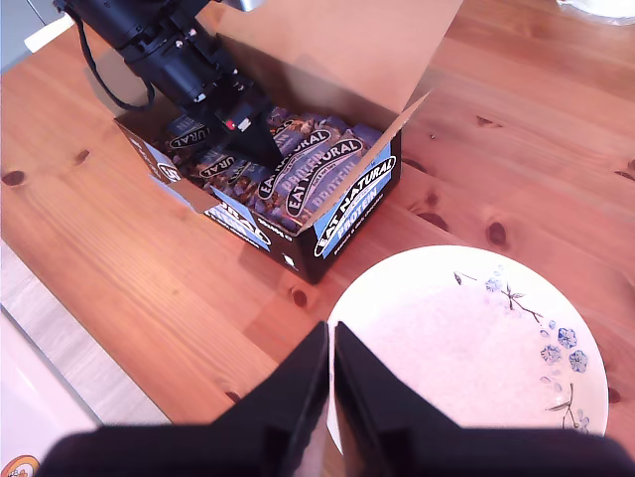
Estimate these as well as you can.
(1) What's the 3D distance pixel <430, 78> to the box at pixel <347, 214>, in meters?
Solution: Measured in 3D, the distance from pixel <430, 78> to the box at pixel <347, 214> is 0.239 m.
(2) Would pixel <430, 78> be farther from the viewpoint than the box at pixel <347, 214>?
Solution: yep
(3) Tell me: pixel <43, 189> or pixel <250, 92>, which is nearer the camera?
Solution: Of pixel <43, 189> and pixel <250, 92>, nearest the camera position is pixel <250, 92>.
(4) Checking: how far is pixel <315, 303> from my camera right now, in meters?
Solution: From where the picture was taken, pixel <315, 303> is about 0.393 m away.
(5) depth from camera for pixel <531, 119>
Give it in meters.
Solution: Pixel <531, 119> sits 0.465 m from the camera.
(6) From the camera's point of view, is pixel <178, 293> more than 1 m away?
Solution: nope
(7) what depth is pixel <222, 31> at
Give it in meters.
Solution: The camera sees pixel <222, 31> at a depth of 0.466 m.
